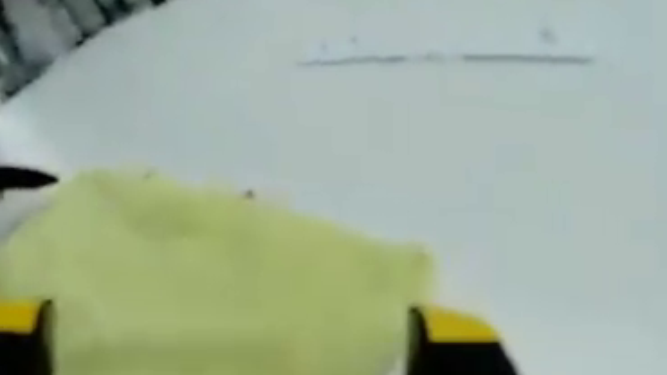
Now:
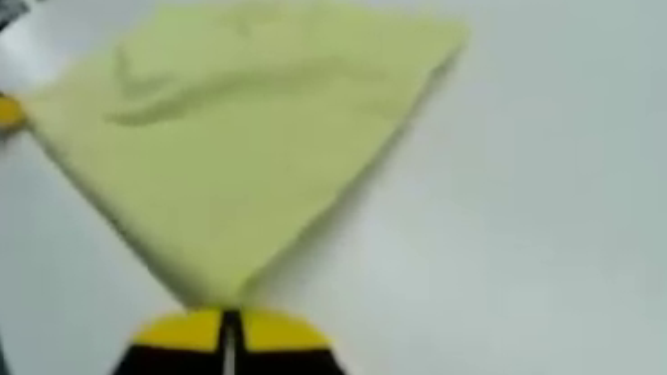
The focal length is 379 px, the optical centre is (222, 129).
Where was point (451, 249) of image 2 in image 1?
out of view
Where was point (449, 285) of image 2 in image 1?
out of view
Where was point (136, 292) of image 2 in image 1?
out of view
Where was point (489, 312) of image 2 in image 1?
out of view
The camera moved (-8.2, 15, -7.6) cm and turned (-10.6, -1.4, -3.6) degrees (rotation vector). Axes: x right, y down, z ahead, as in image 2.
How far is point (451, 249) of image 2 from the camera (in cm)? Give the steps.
Same point in image 1: out of view, so can't triangulate
Estimated depth ≈ 11.4 cm
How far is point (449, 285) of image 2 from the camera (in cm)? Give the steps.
Same point in image 1: out of view, so can't triangulate
Estimated depth ≈ 10.4 cm
